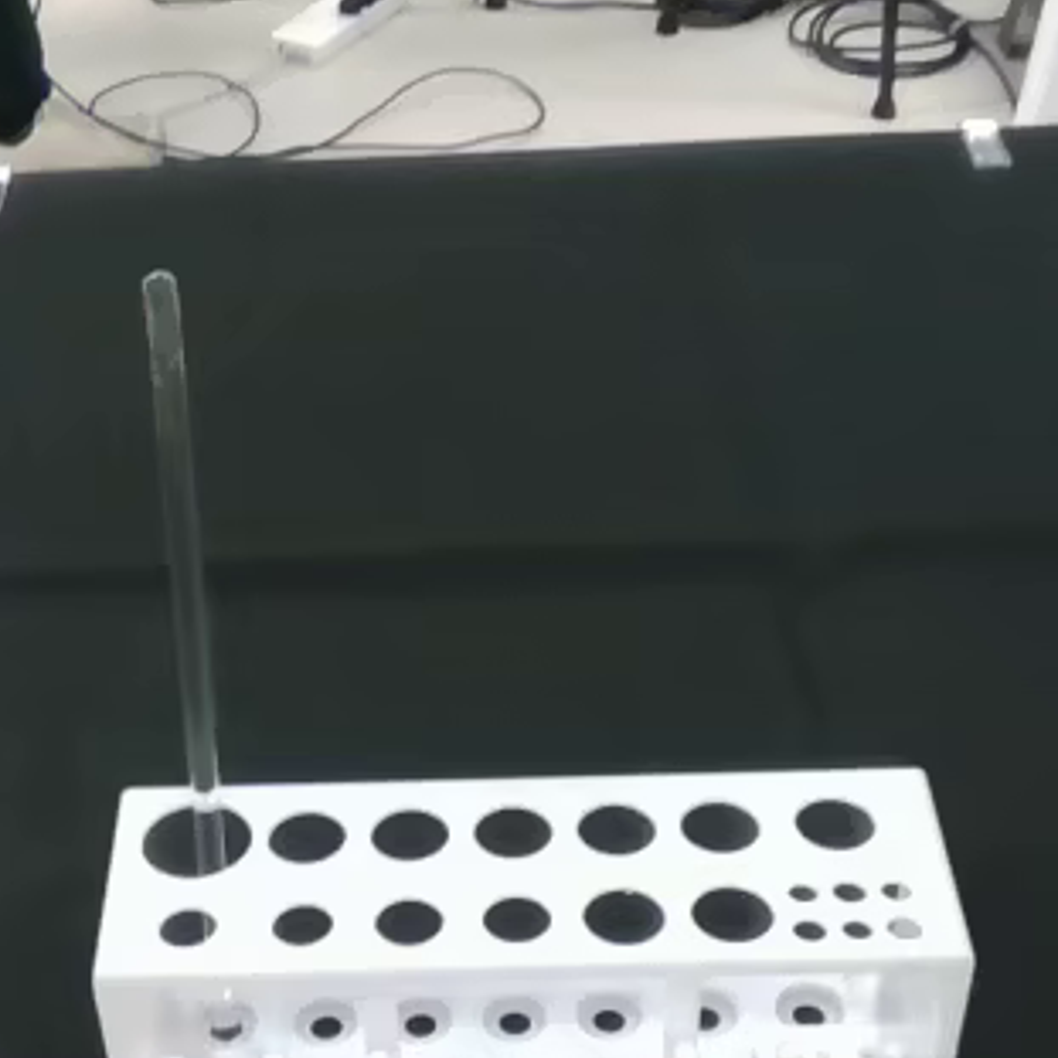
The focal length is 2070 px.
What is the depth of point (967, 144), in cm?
104.3
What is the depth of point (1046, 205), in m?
0.997
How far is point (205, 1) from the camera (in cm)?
296.4
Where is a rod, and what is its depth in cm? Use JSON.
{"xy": [161, 290], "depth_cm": 49.6}
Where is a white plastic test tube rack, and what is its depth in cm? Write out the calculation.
Position in the image: (576, 1015)
Edges: (104, 1028), (961, 1012)
Apparent size = √((961 − 104)² + (1028 − 1012)²) = 857 px
Real size ≈ 22.5 cm
Depth = focal length × real size ÷ apparent size = 2070 × 22.5 ÷ 857 = 54.3 cm
